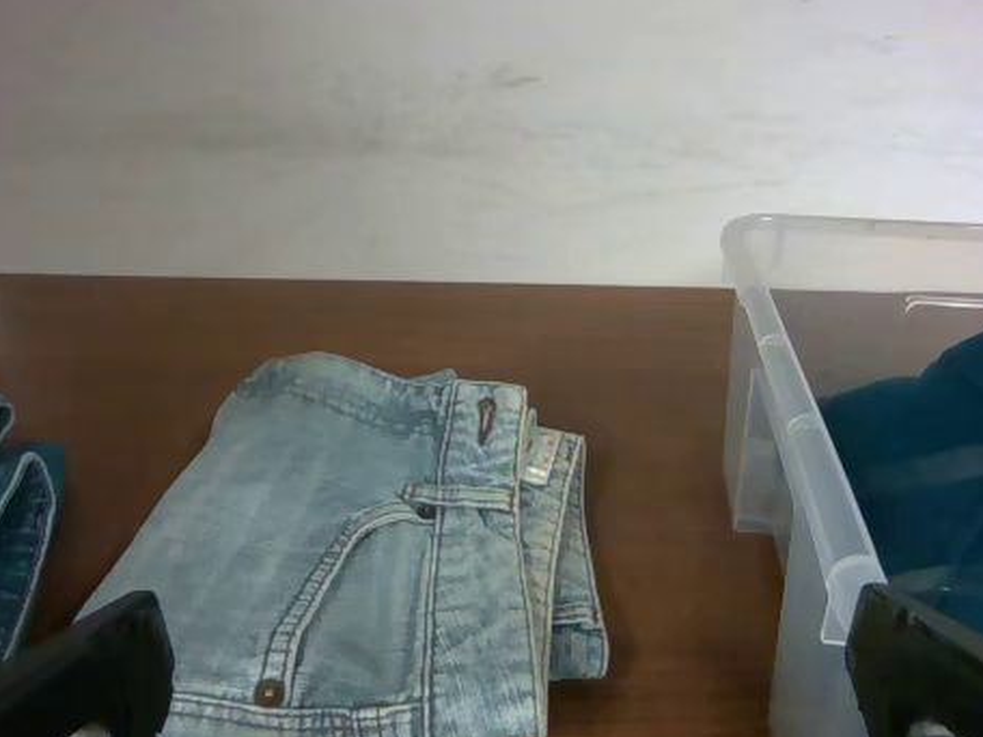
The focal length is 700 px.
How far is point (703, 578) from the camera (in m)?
0.33
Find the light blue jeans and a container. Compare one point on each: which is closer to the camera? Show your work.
Light blue jeans: pixel (356, 559), depth ≈ 29.5 cm
Container: pixel (865, 291), depth ≈ 35.9 cm
Compare the depths: 29.5 < 35.9
Answer: light blue jeans
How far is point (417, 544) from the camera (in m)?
0.30
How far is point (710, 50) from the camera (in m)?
0.53
